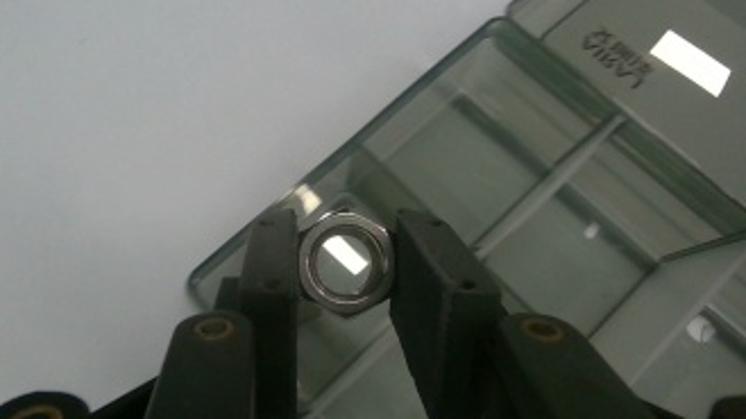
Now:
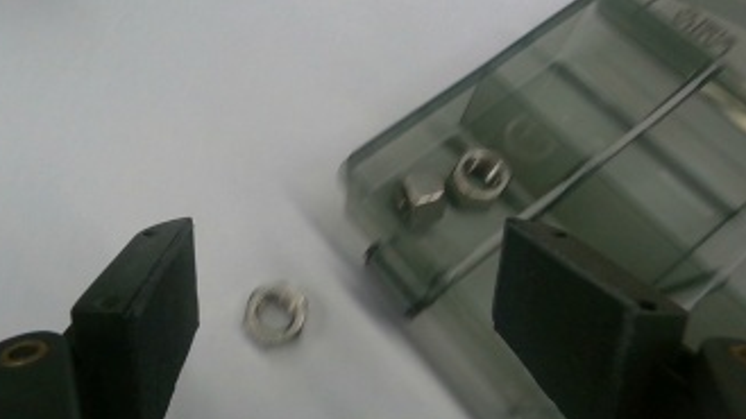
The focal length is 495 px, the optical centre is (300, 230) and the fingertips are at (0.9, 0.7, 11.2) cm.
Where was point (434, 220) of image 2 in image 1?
[315, 315]
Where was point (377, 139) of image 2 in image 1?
[221, 250]
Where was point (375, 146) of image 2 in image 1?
[218, 259]
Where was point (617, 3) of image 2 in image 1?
[513, 39]
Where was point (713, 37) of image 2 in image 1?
[623, 66]
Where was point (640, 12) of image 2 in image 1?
[536, 47]
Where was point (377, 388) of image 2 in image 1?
out of view
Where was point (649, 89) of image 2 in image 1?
[561, 123]
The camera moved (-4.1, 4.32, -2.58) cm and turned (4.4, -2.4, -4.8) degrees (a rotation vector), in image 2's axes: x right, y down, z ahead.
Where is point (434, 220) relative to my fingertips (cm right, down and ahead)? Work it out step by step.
Match in image 1: (315, 315)
Lens distortion: small
With the camera's turn undone = (315, 315) rotated by (-4.4, 2.4, 4.8) degrees = (327, 357)
Disparity in y = 357 - 220 = 137 px
Pixels from centre = 357 - 230 = 127 px
Depth = (focal length * move down - pixels from centre * move ahead) / disparity = (495 * 4.32 - 127 * (-2.58)) / 137 = (2138.4 - (-327.66)) / 137 = 2466.06 / 137 = 18.0 cm
Right of the camera = (x - centre x) * depth / focal length = (434 - 300) * 18.0 / 495 = 4.9 cm
Down from the camera = (y - centre y) * depth / focal length = (220 - 230) * 18.0 / 495 = -0.4 cm
From the fingertips = (right, down, depth) - fingertips = (4.9, -0.4, 18.0) - (0.9, 0.7, 11.2) = (4.0, -1.1, 6.8) cm
Between the fingers? no
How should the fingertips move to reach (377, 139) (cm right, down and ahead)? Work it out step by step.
Match in image 1: (221, 250)
Lens distortion: small
With the camera's turn undone = (221, 250) rotated by (-4.4, 2.4, 4.8) degrees = (239, 282)
Disparity in y = 282 - 139 = 143 px
Pixels from centre = 282 - 230 = 52 px
Depth = (focal length * move down - pixels from centre * move ahead) / disparity = (495 * 4.32 - 52 * (-2.58)) / 143 = (2138.4 - (-134.16)) / 143 = 2272.56 / 143 = 15.9 cm
Right of the camera = (x - centre x) * depth / focal length = (377 - 300) * 15.9 / 495 = 2.5 cm
Down from the camera = (y - centre y) * depth / focal length = (139 - 230) * 15.9 / 495 = -2.9 cm
From the fingertips = (right, down, depth) - fingertips = (2.5, -2.9, 15.9) - (0.9, 0.7, 11.2) = (1.6, -3.6, 4.7) cm
Between the fingers? no
